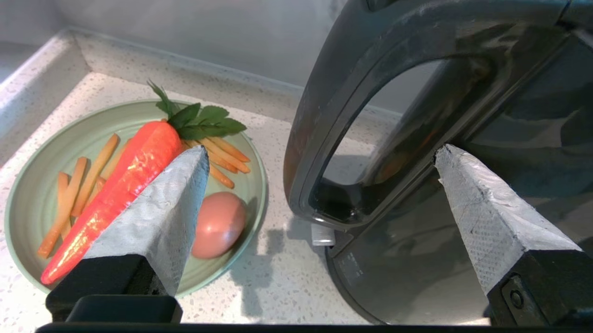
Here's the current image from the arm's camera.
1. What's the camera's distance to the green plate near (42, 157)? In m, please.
0.27 m.
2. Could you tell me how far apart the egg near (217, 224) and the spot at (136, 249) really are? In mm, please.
169 mm.
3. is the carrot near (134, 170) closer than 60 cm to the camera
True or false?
True.
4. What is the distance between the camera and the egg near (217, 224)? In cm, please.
24 cm.
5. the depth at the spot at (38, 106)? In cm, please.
30 cm.
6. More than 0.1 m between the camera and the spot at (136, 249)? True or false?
False.
